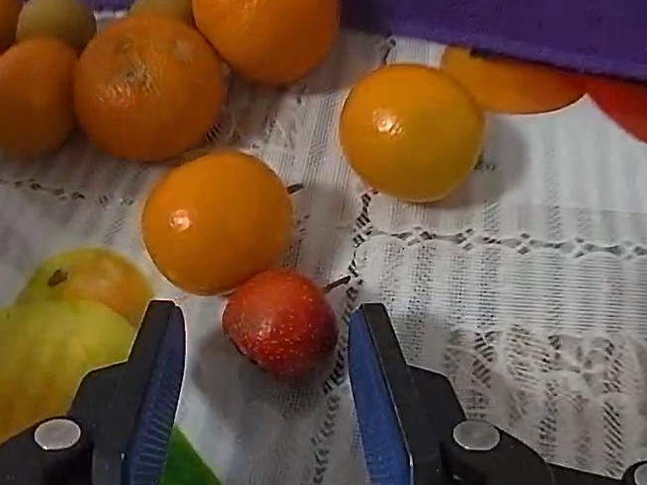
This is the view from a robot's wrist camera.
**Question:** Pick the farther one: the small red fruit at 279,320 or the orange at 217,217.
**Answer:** orange

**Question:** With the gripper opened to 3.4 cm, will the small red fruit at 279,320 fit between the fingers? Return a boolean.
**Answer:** true

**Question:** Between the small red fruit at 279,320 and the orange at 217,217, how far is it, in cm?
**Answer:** 3

